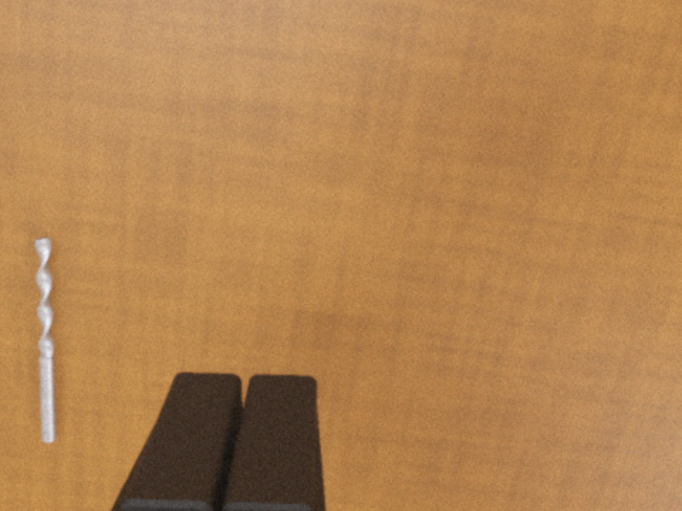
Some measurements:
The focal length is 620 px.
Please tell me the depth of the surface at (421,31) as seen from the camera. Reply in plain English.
Depth: 123 millimeters.

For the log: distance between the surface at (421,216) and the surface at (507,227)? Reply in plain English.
Roughly 19 millimeters in a straight line.

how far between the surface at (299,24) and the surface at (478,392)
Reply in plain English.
Around 95 millimeters, point to point.

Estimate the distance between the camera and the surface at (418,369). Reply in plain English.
151 millimeters.

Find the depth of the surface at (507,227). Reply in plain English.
Roughly 139 millimeters.

